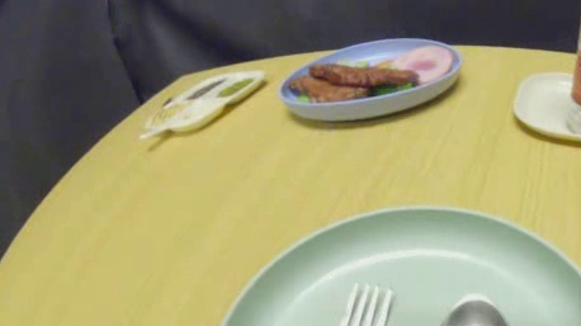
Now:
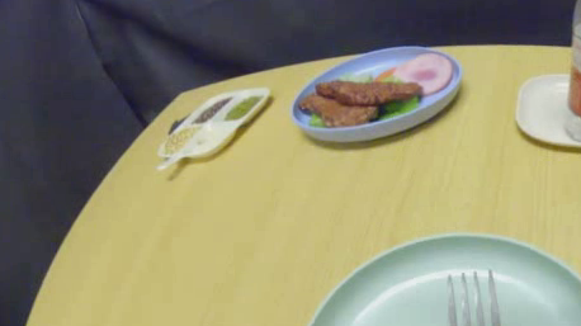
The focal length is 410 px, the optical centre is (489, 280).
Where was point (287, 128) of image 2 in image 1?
[274, 107]
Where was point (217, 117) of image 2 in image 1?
[208, 95]
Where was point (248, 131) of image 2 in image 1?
[235, 109]
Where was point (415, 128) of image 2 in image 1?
[404, 112]
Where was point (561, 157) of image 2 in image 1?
[559, 151]
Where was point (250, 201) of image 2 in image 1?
[221, 174]
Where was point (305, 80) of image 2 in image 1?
[301, 64]
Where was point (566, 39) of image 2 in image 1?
[575, 50]
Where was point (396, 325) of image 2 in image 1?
[346, 310]
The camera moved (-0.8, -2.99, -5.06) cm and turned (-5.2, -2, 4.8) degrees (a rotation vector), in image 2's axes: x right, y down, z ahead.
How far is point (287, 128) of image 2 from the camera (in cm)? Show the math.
In image 1: (274, 107)
Lens distortion: too large to triangulate
Depth ≈ 43.2 cm
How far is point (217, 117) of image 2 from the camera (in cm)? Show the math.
In image 1: (208, 95)
Lens distortion: too large to triangulate
Depth ≈ 44.5 cm
